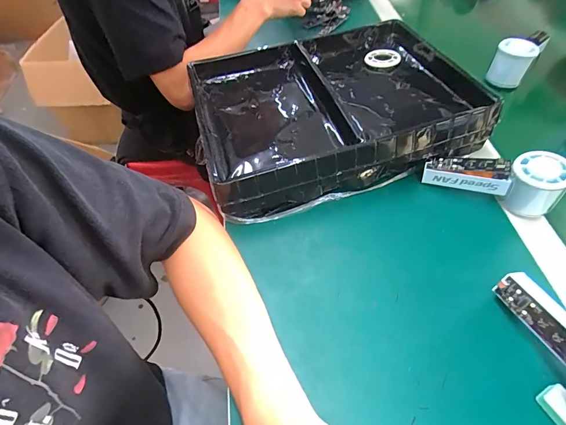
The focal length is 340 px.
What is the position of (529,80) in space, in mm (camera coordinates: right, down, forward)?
(982, -525, 1343)

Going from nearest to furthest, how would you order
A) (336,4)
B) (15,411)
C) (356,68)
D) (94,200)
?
(15,411) → (94,200) → (356,68) → (336,4)

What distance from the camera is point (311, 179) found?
41.3 centimetres

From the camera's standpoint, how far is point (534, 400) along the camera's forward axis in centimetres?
30.0

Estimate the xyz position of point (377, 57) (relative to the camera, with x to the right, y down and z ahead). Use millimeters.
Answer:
(162, -267, 581)

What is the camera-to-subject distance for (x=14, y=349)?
0.693 ft

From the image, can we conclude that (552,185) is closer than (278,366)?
No

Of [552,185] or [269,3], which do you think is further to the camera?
[269,3]

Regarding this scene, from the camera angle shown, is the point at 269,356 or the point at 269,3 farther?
the point at 269,3

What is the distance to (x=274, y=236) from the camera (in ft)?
1.392

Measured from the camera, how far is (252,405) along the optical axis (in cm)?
27.4

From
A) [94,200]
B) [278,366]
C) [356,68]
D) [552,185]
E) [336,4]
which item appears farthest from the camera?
[336,4]

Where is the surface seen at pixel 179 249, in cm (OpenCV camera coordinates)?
(-10.6, 3.8, 34.6)

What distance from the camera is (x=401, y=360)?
13.00 inches

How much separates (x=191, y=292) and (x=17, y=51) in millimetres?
2702

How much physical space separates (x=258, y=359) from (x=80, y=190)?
20.2cm

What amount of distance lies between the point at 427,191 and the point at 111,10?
0.546 metres

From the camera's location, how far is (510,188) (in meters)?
0.407

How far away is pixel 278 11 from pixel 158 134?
39.5 centimetres

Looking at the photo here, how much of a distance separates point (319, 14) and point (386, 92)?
35.6cm

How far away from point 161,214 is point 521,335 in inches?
14.45

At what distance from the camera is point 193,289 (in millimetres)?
332

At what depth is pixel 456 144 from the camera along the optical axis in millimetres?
450
